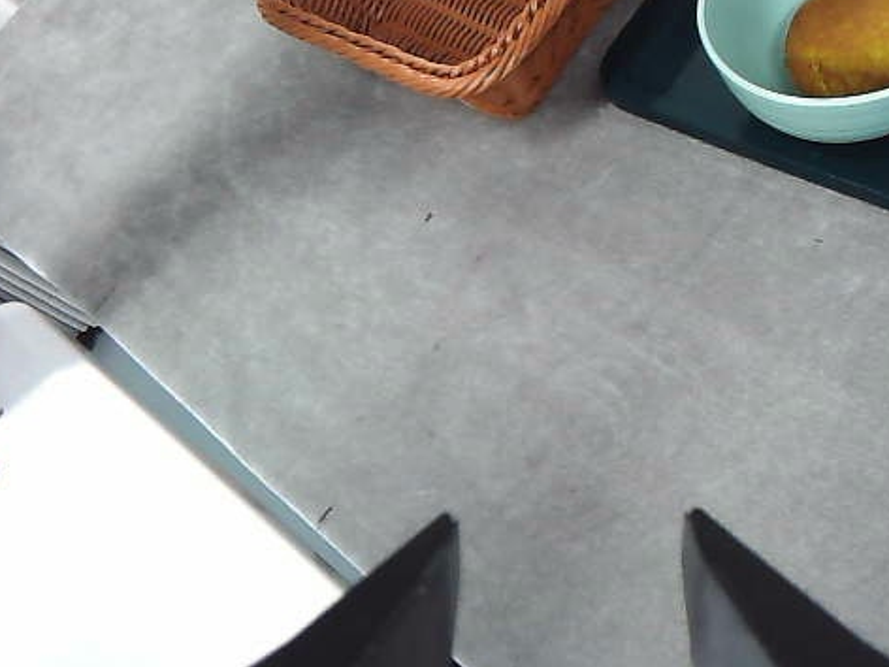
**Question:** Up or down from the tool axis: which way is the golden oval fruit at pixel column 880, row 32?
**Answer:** Up.

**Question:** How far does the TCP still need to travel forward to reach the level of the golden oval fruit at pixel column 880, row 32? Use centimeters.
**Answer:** 25.4 cm.

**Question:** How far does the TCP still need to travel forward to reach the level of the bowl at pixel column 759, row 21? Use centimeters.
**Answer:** 31.0 cm.

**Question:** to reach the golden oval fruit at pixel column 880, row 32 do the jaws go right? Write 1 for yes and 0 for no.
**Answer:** 1

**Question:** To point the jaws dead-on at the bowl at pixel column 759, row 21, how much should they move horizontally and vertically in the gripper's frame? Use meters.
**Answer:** 0.088 m right; 0.066 m up.

